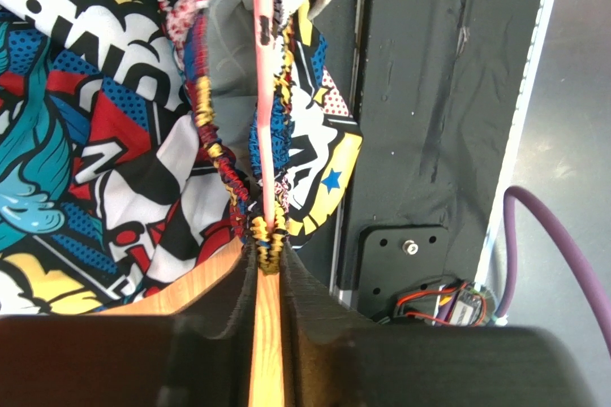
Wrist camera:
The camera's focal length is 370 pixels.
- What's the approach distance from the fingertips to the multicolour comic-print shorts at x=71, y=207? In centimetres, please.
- Roughly 5.6 cm.
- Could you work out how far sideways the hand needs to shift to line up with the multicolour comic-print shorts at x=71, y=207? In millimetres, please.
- Left: 118 mm.
